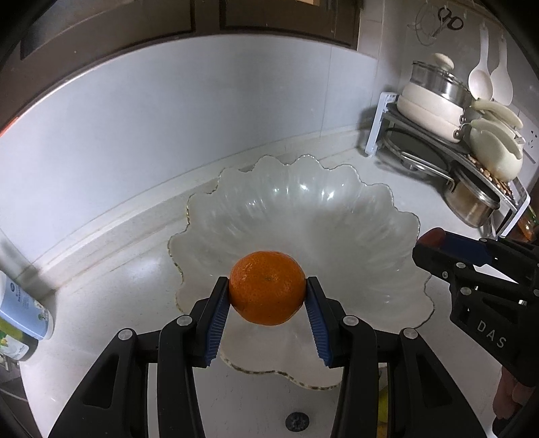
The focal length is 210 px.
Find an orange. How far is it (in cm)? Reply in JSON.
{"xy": [268, 292], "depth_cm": 10.1}
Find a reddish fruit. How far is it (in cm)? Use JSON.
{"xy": [432, 236], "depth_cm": 12.4}
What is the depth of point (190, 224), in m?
0.21
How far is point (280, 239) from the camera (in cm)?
26.9
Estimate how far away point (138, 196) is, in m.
0.25
